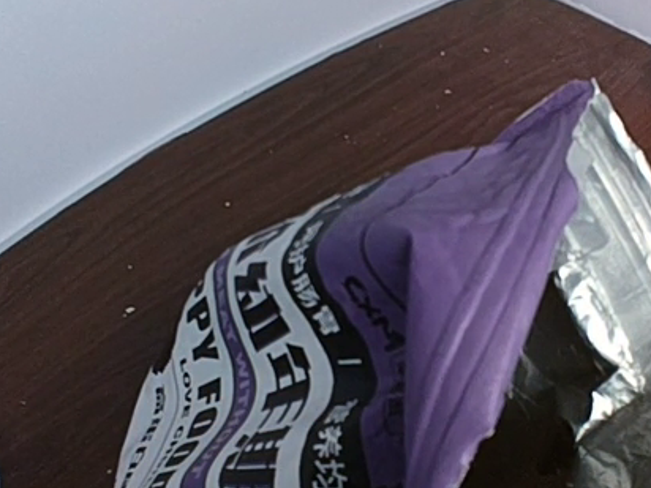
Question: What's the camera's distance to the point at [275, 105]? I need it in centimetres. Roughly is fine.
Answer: about 60 centimetres

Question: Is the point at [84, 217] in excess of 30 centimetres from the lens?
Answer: yes

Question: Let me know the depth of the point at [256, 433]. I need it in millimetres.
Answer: about 128 millimetres

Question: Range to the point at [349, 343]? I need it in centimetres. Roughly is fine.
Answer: about 12 centimetres

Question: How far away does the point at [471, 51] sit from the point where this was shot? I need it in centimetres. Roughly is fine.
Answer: about 64 centimetres

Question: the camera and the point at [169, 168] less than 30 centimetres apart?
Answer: no

